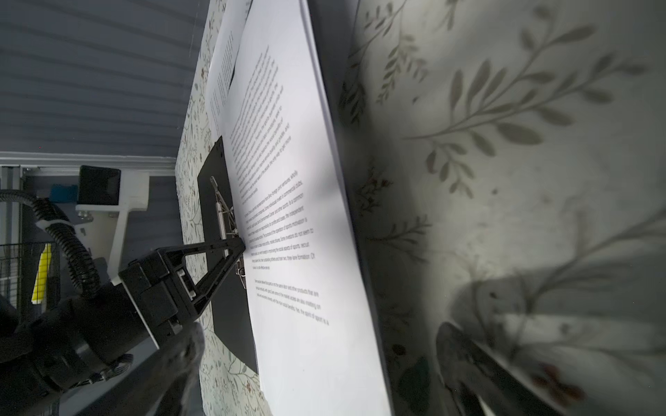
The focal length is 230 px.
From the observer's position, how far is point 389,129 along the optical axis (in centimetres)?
11.9

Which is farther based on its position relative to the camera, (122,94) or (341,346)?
(122,94)

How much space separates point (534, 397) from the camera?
61 millimetres

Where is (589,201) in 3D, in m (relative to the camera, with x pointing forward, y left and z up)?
(0.068, -0.079, 0.000)

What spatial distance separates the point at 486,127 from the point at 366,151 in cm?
5.8

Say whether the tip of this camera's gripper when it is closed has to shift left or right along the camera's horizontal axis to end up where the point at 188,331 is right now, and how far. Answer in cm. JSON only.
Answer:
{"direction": "left", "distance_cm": 4.7}

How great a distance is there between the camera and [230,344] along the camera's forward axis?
388 mm

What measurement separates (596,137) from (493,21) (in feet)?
0.162

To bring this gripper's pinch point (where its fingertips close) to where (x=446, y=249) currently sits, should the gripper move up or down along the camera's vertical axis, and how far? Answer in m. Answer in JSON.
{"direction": "up", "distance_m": 0.032}

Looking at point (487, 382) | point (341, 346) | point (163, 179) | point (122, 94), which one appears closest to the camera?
point (487, 382)

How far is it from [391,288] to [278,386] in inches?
6.94

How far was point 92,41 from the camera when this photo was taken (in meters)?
0.409

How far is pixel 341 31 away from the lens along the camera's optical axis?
0.454ft

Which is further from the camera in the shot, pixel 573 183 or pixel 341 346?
pixel 341 346

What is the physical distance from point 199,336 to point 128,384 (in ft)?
0.089

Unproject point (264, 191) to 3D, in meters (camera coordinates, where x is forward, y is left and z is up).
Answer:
(0.202, 0.049, 0.009)

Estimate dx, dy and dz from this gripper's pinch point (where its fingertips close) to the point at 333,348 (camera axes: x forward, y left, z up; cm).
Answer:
(4.6, -0.8, -3.2)

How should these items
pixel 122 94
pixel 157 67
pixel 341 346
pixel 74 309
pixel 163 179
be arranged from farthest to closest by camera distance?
pixel 163 179
pixel 122 94
pixel 157 67
pixel 74 309
pixel 341 346

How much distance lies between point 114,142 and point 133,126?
10.3cm

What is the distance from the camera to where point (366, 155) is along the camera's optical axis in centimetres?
13.2

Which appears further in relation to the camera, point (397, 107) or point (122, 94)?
point (122, 94)

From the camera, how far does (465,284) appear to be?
9.6 centimetres

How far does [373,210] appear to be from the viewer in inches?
5.15

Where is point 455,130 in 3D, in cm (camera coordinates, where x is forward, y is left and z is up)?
(9.5, -5.5, 2.8)

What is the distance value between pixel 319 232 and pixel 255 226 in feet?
0.389

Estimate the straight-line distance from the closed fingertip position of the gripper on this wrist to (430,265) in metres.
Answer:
0.058

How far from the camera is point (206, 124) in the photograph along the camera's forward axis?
16.26 inches
